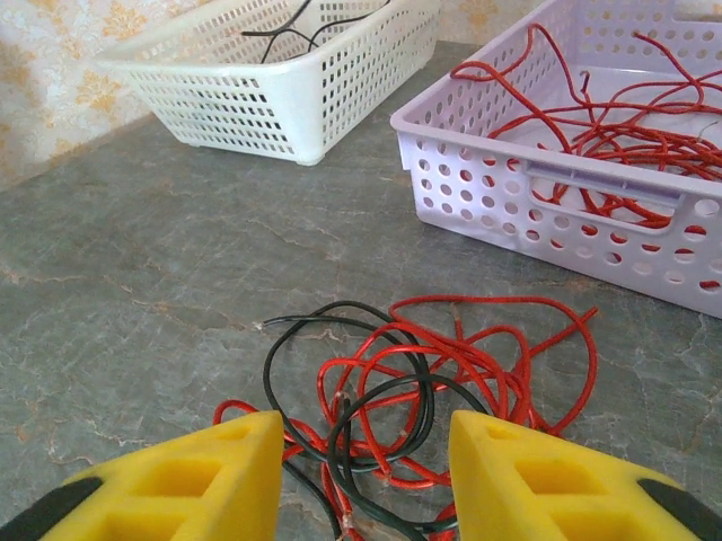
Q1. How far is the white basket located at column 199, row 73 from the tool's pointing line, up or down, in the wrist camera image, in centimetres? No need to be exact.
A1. Go 6 cm up.

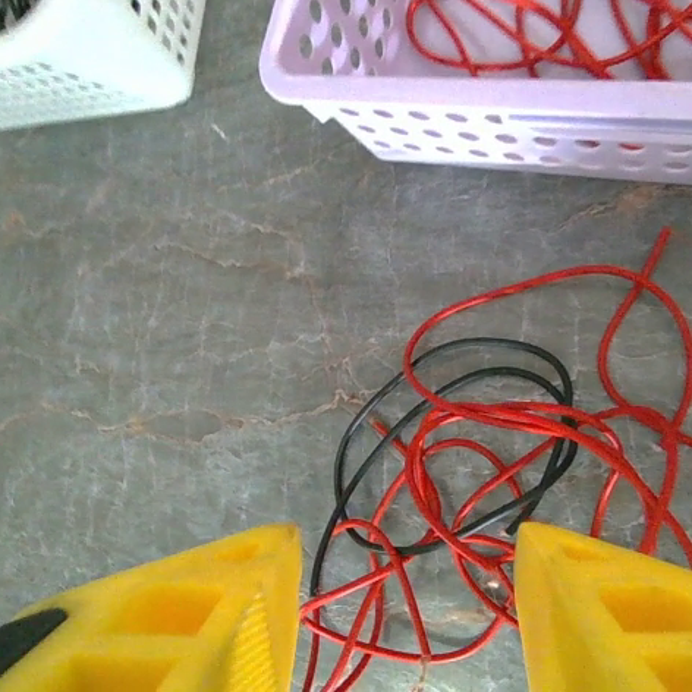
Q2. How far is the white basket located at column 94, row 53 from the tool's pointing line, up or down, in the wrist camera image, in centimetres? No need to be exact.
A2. Go 7 cm up.

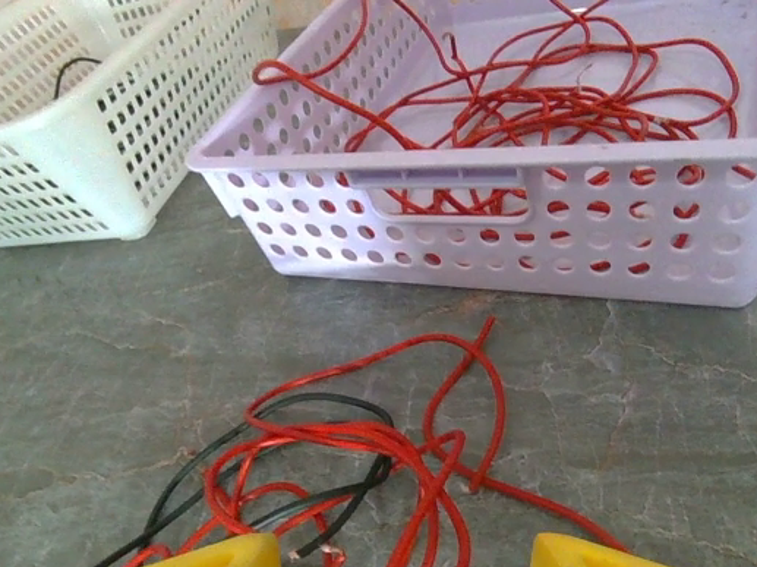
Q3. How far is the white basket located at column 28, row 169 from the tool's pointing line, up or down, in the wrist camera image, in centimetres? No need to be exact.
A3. Go 2 cm up.

